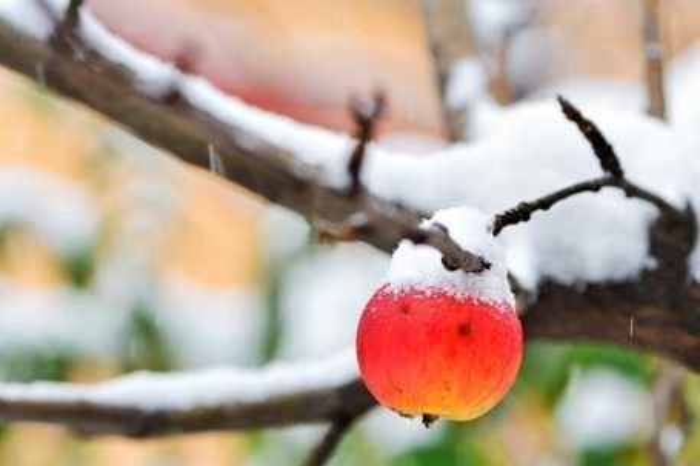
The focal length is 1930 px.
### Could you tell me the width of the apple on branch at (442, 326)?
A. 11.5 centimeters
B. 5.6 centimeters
B

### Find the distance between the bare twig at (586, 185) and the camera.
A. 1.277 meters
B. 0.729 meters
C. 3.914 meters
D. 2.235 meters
B

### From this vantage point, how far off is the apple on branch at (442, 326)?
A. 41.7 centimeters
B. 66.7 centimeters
B

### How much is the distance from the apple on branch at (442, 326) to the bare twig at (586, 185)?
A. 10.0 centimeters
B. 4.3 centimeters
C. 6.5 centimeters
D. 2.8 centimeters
A

